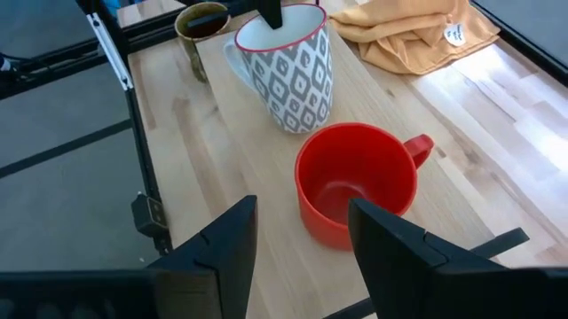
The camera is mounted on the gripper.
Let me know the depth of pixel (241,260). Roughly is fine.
~8cm.
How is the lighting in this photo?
The scene is brightly lit, with a glare on the wooden surface at the right.
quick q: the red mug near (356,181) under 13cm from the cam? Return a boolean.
False
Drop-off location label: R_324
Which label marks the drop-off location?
The drop-off location is labelled R_324.
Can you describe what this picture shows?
A black gripper reaches toward a red mug on a wooden surface, with a grey and white patterned mug, a greenish-brown cup and an orange-tan cloth farther back.
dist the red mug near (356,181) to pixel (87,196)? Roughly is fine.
~156cm.
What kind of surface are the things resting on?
They are on a light wooden surface with visible grain.
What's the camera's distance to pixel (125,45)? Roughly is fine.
~64cm.
